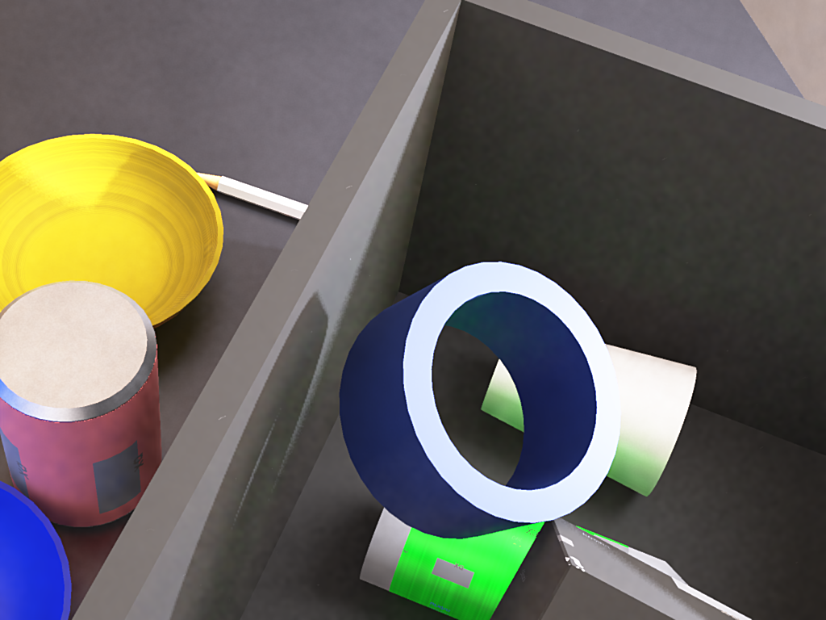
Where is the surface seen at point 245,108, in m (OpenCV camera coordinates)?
(-0.105, -0.126, 0.802)

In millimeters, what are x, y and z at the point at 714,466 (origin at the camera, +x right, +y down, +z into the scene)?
(163, 85, 693)

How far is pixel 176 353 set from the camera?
0.691 metres

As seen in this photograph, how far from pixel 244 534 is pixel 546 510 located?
0.134 meters

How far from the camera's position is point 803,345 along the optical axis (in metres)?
0.646

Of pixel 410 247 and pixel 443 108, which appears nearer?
pixel 443 108

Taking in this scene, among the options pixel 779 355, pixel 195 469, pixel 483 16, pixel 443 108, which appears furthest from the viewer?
pixel 779 355

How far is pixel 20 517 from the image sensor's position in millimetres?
597

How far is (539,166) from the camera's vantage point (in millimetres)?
617

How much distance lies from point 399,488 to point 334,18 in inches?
18.58

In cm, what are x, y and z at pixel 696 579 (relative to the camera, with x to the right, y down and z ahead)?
(14.5, 13.7, 65.3)

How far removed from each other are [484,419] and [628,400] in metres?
0.091

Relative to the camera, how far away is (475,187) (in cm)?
64.4

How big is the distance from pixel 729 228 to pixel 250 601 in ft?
0.949

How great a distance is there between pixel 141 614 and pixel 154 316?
12.15 inches

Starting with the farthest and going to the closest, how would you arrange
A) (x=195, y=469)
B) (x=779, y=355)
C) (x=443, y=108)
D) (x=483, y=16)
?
(x=779, y=355)
(x=443, y=108)
(x=483, y=16)
(x=195, y=469)

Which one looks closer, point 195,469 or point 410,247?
point 195,469

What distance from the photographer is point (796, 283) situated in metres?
0.616

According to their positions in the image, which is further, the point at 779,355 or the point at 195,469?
the point at 779,355

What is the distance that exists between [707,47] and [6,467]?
1.808ft

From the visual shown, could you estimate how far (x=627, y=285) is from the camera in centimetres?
65.9

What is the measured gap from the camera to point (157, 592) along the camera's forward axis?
40.7cm

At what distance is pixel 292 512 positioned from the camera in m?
0.643
